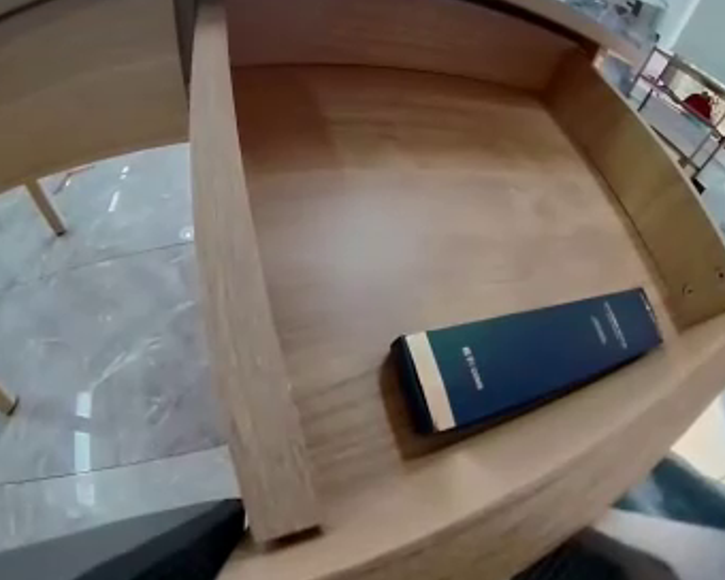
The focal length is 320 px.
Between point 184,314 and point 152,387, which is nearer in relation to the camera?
point 152,387

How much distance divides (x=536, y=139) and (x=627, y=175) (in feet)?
0.305

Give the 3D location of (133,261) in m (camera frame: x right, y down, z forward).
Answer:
(-0.417, -0.063, 0.525)

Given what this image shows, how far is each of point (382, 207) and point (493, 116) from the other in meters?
0.160

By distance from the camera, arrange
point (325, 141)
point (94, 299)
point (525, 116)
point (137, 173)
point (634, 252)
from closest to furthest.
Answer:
point (325, 141), point (634, 252), point (525, 116), point (94, 299), point (137, 173)

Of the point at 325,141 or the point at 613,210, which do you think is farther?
the point at 613,210

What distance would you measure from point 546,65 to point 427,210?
251 millimetres

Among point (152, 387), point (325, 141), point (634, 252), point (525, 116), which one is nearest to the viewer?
point (325, 141)

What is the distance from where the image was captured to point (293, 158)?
7.17 inches

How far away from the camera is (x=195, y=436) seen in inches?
14.32

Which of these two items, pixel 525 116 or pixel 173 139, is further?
pixel 525 116

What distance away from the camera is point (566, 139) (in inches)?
10.75

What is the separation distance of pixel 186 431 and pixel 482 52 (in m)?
0.529

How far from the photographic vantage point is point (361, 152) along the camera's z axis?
0.197 metres

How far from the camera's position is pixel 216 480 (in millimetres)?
333

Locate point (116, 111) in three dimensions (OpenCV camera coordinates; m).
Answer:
(-0.158, -0.121, 0.172)

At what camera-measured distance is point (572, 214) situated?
0.221m

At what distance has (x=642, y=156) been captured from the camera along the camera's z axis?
0.224 m

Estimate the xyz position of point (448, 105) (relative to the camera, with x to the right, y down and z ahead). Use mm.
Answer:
(67, -148, 239)

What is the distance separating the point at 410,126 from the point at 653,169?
21.7cm

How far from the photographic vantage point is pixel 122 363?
0.405m

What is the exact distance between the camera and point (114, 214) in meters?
0.593

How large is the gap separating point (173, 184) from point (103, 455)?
58.0cm
